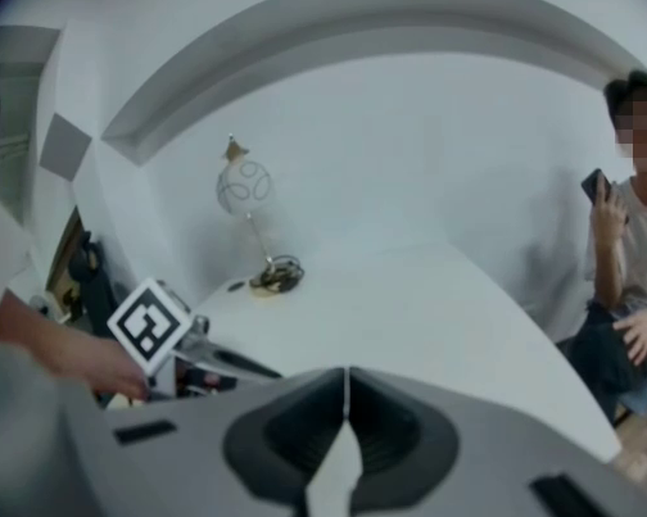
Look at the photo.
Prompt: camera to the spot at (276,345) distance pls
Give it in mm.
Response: About 361 millimeters.

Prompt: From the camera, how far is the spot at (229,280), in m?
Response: About 0.754 meters.

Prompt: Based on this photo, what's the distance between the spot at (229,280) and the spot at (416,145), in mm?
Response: About 809 millimeters.

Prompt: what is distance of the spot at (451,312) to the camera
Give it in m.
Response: About 0.309 meters.

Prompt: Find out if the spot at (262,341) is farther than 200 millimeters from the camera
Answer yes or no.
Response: Yes.

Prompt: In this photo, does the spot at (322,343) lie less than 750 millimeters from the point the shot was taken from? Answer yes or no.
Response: Yes.

